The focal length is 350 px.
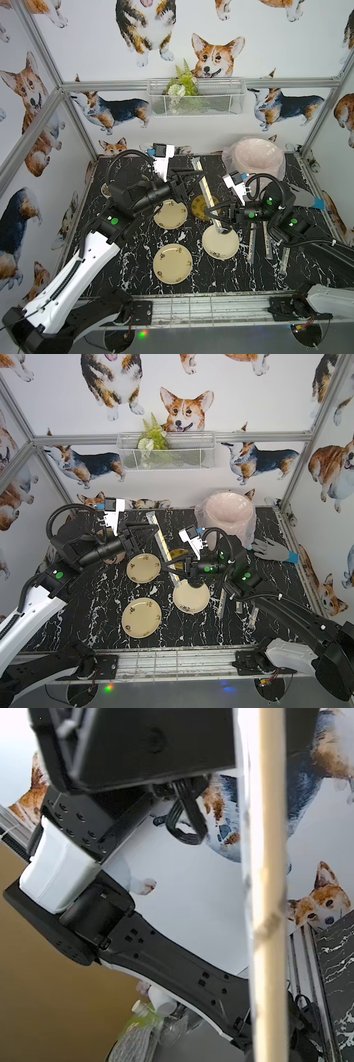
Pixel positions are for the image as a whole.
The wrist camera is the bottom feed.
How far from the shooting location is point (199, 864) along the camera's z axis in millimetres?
723

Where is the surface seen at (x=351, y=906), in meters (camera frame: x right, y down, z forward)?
(0.370, 0.045, 0.695)

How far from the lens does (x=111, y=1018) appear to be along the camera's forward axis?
112.8cm

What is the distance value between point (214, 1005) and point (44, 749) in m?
0.37

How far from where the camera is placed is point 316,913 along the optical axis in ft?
2.36

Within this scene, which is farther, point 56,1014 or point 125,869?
point 56,1014

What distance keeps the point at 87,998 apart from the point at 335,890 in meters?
0.75

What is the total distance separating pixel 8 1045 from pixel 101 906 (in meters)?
0.99

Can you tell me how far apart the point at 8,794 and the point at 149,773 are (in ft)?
2.21

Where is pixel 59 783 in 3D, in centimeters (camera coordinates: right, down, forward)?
(-3.6, -3.1, 13.0)

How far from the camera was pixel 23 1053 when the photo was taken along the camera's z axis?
1255 mm

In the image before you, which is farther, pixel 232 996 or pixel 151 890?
pixel 151 890

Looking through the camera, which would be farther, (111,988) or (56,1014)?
(56,1014)

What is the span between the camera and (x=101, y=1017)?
44.43 inches

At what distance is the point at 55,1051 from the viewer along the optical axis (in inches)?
48.44

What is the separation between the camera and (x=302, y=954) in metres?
0.68

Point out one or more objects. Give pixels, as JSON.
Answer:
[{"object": "sticks", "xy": [267, 876]}]

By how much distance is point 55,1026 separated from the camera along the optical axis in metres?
1.18
